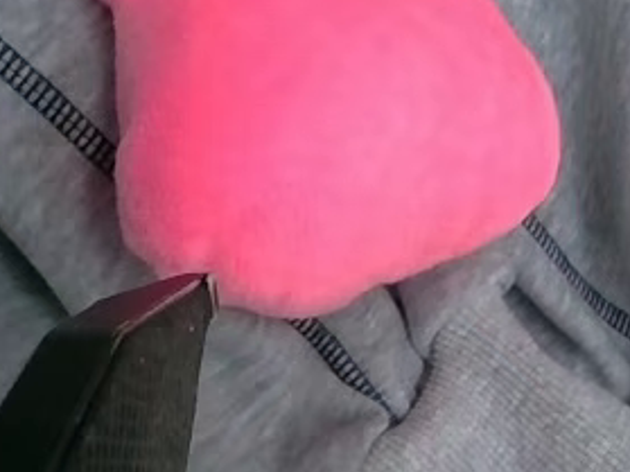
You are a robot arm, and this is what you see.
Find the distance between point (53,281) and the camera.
The camera is 14.4 cm from point (53,281).
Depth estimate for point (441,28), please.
It's 13.8 cm away.
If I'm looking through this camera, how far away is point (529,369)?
Roughly 17.5 cm.
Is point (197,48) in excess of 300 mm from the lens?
no
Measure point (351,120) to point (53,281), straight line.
They're about 5.5 cm apart.
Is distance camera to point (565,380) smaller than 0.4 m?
yes
